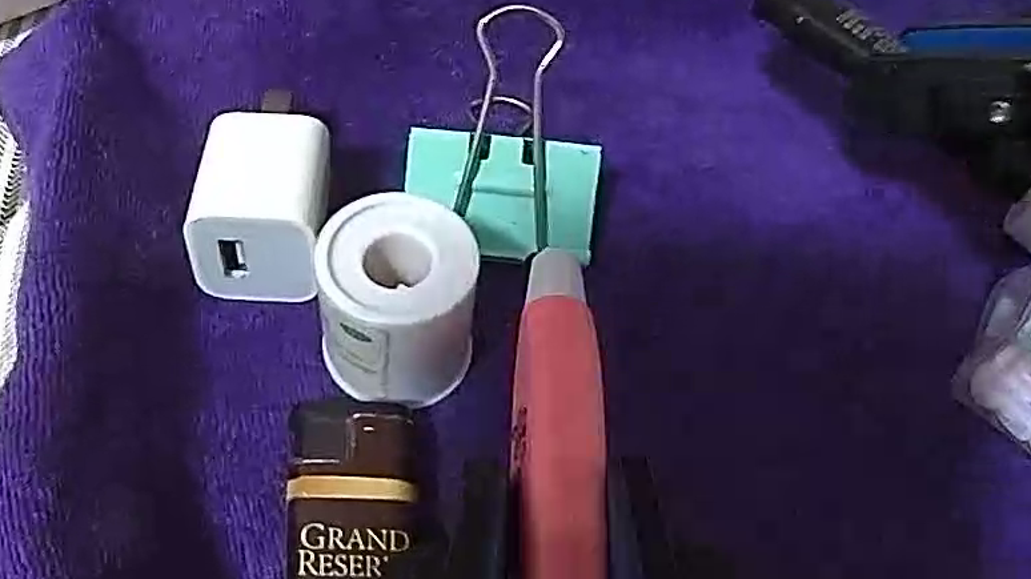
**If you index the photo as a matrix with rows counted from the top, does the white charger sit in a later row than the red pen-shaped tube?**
No.

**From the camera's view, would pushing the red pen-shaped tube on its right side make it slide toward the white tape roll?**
Yes.

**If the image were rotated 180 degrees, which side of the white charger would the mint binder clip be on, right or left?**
Left.

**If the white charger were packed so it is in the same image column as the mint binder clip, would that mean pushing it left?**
No.

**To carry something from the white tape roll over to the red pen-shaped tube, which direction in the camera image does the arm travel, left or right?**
Right.

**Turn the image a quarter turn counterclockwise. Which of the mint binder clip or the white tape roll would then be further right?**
The white tape roll.

